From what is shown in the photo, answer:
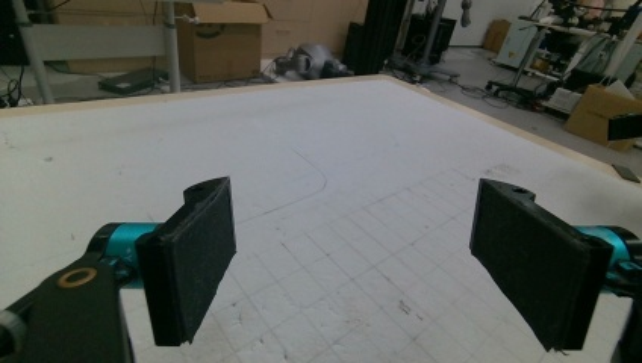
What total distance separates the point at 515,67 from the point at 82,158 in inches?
179.66

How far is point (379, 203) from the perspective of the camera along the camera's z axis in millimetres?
276

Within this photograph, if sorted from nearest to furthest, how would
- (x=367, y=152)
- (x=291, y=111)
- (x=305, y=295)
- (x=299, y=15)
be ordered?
(x=305, y=295) → (x=367, y=152) → (x=291, y=111) → (x=299, y=15)

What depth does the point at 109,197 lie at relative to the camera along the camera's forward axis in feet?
0.757

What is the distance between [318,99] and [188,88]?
1.983 metres

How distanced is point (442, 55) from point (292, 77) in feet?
7.395

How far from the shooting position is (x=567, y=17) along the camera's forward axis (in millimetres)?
3162

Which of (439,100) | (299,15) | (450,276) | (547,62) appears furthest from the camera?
(547,62)

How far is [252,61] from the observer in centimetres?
245.0

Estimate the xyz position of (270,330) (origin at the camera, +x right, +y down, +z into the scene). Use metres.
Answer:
(-0.026, 0.076, 0.167)

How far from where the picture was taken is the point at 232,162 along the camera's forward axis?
0.961 ft

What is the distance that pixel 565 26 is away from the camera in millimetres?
3153

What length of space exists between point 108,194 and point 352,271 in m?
0.179

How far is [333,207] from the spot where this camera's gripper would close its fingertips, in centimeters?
14.8

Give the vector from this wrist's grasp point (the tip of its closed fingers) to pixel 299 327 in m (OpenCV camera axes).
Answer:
(-0.021, 0.068, 0.056)

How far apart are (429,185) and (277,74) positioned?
96.45 inches

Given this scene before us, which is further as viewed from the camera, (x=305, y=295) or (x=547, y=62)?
(x=547, y=62)

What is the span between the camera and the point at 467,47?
4.719m

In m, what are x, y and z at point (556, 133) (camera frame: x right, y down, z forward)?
(1.858, -0.378, 2.576)

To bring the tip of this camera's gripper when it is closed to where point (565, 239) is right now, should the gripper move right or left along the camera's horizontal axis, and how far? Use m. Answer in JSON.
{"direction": "right", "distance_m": 0.040}

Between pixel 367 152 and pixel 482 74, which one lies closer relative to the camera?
pixel 367 152

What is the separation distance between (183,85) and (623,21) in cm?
380.6

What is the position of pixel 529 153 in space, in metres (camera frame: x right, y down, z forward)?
(0.267, -0.036, 0.420)

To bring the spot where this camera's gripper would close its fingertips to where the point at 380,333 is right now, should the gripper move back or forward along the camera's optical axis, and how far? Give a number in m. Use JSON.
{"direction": "forward", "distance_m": 0.061}

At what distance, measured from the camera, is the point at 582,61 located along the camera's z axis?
3135mm

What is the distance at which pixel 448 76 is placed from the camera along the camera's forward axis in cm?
350.2

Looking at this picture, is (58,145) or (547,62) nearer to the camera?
(58,145)
